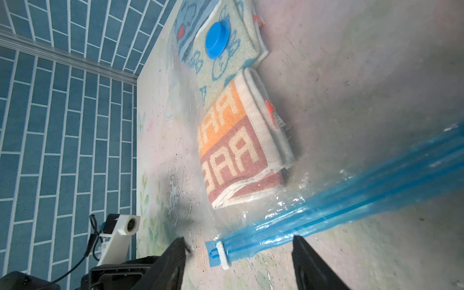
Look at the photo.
Prompt: Is the smooth blue plastic zip strip sitting left or right of the towel located at x=243, y=146 in the photo?
Response: right

Prompt: What is the depth of the smooth blue plastic zip strip relative to the towel located at x=243, y=146, as seen from the camera: closer or farther?
Response: closer

